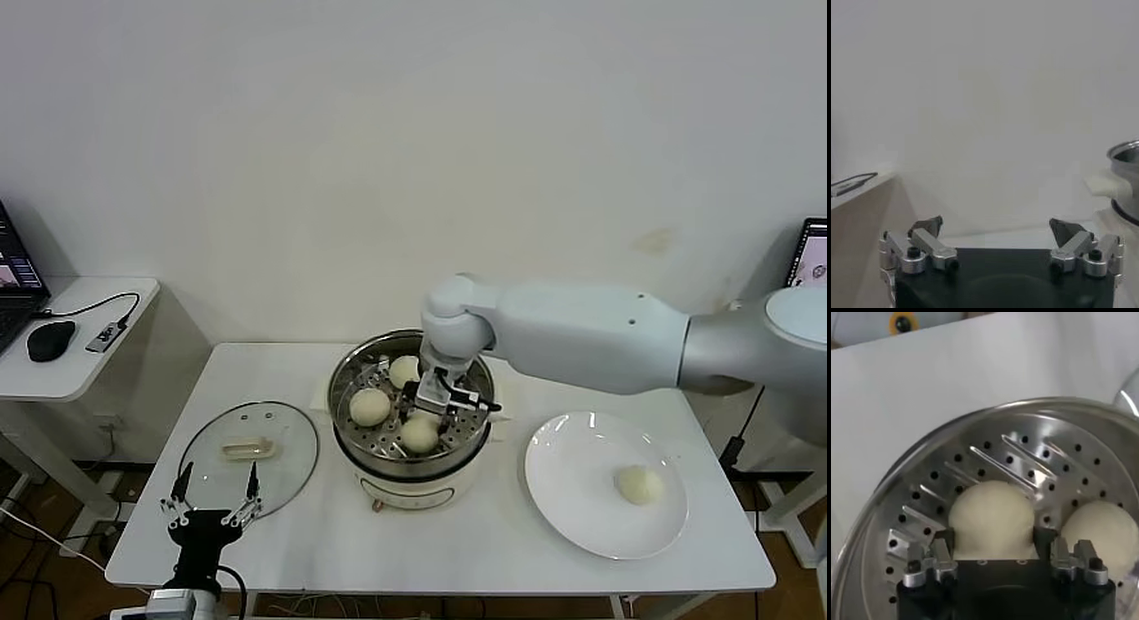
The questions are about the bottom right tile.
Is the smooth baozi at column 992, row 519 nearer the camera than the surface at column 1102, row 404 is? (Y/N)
N
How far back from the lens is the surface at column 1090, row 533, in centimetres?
Depth: 23.7 centimetres.
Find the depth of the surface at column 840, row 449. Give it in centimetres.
Maybe 35.5 centimetres.
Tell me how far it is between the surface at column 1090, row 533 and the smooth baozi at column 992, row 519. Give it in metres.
~0.089 metres
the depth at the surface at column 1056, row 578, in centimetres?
Approximately 14.9 centimetres.
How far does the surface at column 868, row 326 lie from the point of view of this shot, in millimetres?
Approximately 804 millimetres.
